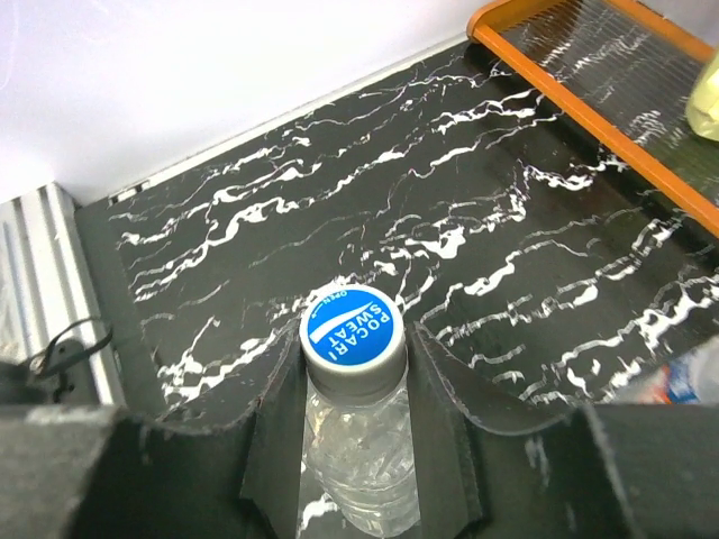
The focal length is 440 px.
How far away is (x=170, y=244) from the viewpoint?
1.482 feet

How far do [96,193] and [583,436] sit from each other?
62.3 centimetres

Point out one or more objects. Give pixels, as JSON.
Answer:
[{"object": "clear capped bottle", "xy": [360, 472]}]

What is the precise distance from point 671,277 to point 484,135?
0.230m

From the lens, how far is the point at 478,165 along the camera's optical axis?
462 millimetres

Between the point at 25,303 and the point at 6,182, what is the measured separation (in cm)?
14.9

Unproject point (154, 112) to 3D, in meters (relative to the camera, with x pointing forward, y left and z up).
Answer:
(0.495, 0.238, 0.183)

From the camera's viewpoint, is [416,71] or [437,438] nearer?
[437,438]

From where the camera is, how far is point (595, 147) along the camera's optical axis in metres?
0.460

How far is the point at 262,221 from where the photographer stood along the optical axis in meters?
0.453

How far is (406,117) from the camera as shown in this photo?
502 mm

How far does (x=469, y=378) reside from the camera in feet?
0.309

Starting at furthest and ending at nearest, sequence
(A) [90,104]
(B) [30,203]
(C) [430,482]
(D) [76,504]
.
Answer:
(B) [30,203] > (A) [90,104] > (C) [430,482] > (D) [76,504]

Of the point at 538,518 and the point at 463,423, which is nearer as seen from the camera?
the point at 538,518

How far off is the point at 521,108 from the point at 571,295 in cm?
23.3

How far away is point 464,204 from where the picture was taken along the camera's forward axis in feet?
1.445

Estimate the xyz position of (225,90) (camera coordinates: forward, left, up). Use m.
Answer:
(0.515, 0.163, 0.217)

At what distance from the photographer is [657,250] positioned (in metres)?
0.399
